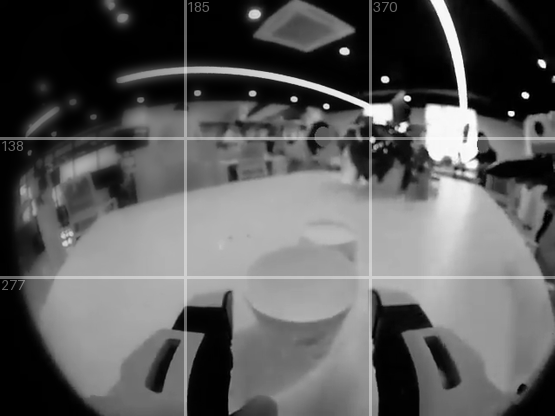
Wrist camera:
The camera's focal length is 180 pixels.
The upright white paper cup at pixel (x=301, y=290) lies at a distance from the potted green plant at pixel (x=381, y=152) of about 588 mm.
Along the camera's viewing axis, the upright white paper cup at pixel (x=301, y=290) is 105 mm out.
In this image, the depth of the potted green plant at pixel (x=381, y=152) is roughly 554 mm.
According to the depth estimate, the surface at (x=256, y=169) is 2763 mm from the camera.
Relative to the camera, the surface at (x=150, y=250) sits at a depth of 272 mm.
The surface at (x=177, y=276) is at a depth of 216 mm.
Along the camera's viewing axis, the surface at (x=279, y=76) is 3114 mm out.
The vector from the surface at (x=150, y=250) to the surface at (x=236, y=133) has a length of 4922 mm.
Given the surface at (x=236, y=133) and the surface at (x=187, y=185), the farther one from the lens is the surface at (x=236, y=133).
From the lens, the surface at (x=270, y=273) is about 120 mm away.
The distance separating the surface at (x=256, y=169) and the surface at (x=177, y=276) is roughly 2700 mm.
